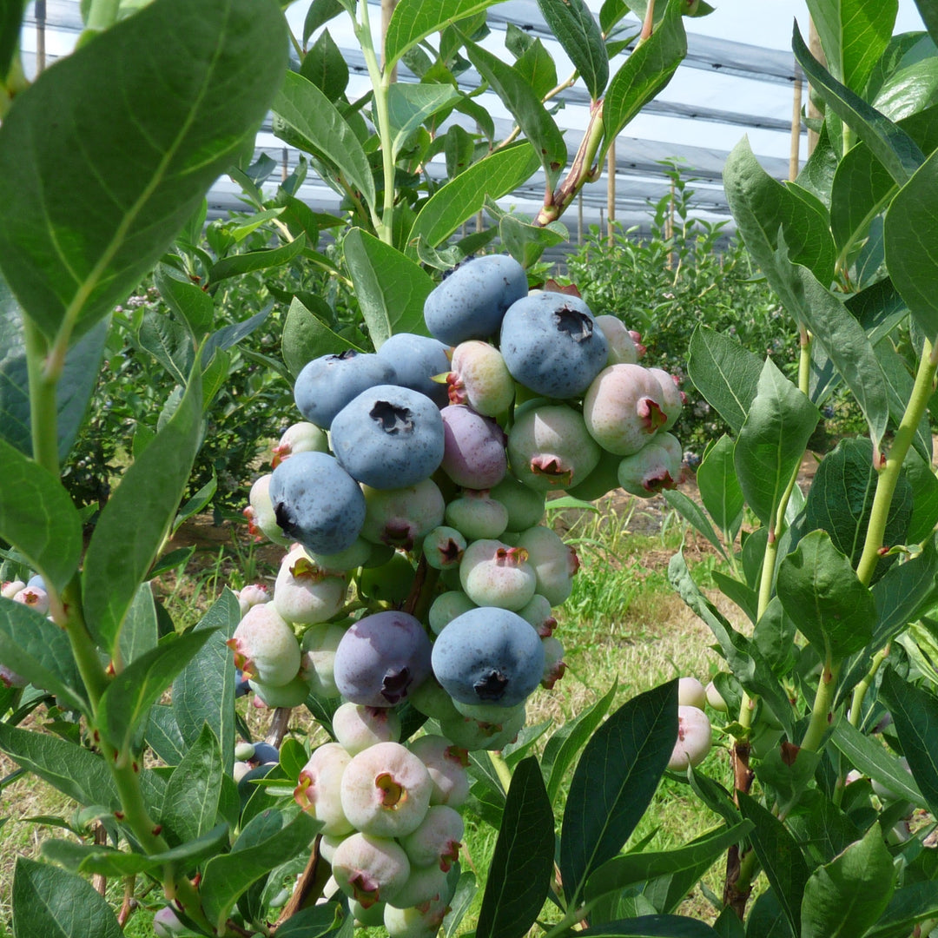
### Farther one, the green leaf at column 138, row 520 or the spot at pixel column 384, row 801? Tell me briefly.
The spot at pixel column 384, row 801, it's more distant.

### What's the z-distance of the ripe blue blueberry at column 489, row 657 from the camera? Tell me briefly.
It's 8 inches away.

### Give the 3D distance separating the spot at pixel column 62, row 247 and the ripe blue blueberry at column 489, row 657. Tell me briefly.
approx 4 inches

### How far is the green leaf at column 138, row 520 away from the spot at pixel column 384, row 801? Tell me briefly.
roughly 3 inches

### Looking from the camera, how much further away is the spot at pixel column 802, row 589 than the spot at pixel column 62, row 247? Tell me briefly.
3 inches farther.

### depth of the spot at pixel column 553, row 415
Tell me briefly.
Looks like 9 inches.

